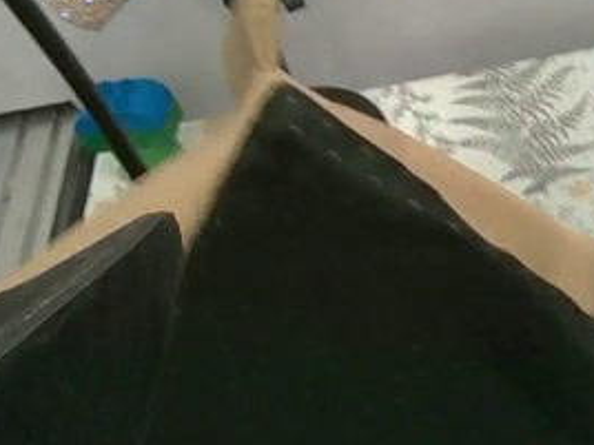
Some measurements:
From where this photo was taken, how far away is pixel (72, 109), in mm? The camera is 733mm from pixel (72, 109).
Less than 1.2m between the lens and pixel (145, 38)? yes
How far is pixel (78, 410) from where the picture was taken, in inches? About 4.4in.
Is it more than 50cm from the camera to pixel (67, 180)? yes
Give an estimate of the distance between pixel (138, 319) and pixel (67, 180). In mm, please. That's roughly 576mm.
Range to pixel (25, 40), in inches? It's roughly 26.1in from the lens.
